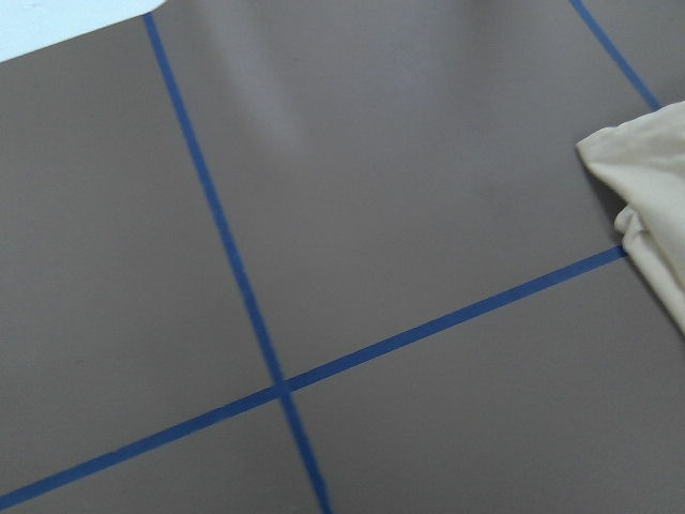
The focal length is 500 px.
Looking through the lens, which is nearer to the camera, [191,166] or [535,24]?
[191,166]

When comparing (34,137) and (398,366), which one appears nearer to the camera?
(398,366)

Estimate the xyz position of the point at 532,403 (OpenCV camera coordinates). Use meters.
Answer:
(0.139, 0.105, 0.366)

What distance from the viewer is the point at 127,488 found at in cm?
35.9

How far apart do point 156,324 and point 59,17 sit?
0.348 m

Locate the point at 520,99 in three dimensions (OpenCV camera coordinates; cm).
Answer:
(16.1, -14.6, 45.1)

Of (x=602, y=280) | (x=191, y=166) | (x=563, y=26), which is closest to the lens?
(x=602, y=280)

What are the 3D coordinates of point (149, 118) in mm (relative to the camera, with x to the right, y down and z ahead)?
(-180, -132, 463)

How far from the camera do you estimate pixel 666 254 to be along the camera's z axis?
0.394 metres

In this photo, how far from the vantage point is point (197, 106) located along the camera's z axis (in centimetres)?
46.4

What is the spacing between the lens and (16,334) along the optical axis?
0.401m

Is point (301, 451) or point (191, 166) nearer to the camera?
point (301, 451)

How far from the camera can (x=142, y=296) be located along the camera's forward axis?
1.334 ft

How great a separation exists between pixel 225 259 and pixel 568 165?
303 millimetres

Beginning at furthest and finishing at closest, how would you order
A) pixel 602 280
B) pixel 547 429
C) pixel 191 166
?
pixel 191 166, pixel 602 280, pixel 547 429

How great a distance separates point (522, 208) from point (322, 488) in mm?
271

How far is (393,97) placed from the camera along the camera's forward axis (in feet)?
1.501

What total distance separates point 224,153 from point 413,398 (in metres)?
0.266

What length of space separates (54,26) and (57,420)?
38.7 cm

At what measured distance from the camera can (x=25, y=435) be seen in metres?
0.375

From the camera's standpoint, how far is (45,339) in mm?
398

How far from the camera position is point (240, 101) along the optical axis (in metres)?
0.464

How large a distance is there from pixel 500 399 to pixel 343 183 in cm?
21.5
